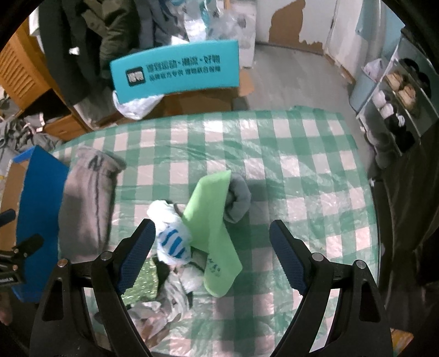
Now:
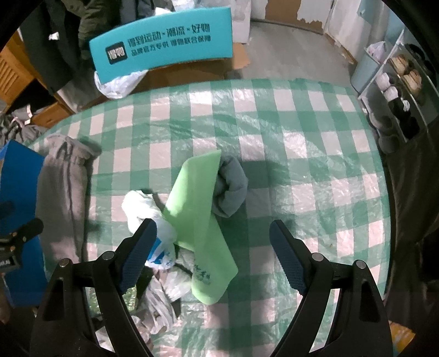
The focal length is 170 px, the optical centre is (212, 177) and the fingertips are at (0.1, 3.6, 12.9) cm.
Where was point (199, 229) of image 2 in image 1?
[212, 232]
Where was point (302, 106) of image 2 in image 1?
[297, 133]
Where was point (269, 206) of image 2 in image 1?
[268, 215]
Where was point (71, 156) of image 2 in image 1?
[100, 168]
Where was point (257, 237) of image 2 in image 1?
[258, 241]
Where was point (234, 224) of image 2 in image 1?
[239, 229]
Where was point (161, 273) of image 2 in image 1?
[178, 269]
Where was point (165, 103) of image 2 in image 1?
[183, 129]
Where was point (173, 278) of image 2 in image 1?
[189, 272]
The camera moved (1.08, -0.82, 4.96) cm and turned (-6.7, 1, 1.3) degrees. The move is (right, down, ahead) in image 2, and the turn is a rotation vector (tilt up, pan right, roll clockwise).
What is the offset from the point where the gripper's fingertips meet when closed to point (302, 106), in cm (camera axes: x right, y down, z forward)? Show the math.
Match in image 1: (297, 133)
Lens distortion: too large to triangulate
Depth by eye ≈ 20.5 cm
Right of the camera ≈ 13.1 cm
Down from the camera ≈ -10.2 cm
Offset = (right, down, depth) - fingertips = (13.1, -10.2, 20.5) - (0.1, 3.6, 12.9) = (13.0, -13.8, 7.6) cm
If I closed now, would that point be between the fingertips? no
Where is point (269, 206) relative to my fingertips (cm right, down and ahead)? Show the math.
Match in image 1: (268, 215)
Lens distortion: too large to triangulate
Depth by eye ≈ 19.1 cm
Right of the camera ≈ 6.8 cm
Down from the camera ≈ 3.4 cm
Offset = (right, down, depth) - fingertips = (6.8, 3.4, 19.1) - (0.1, 3.6, 12.9) = (6.7, -0.2, 6.2) cm
If I closed now, would that point be between the fingertips? no
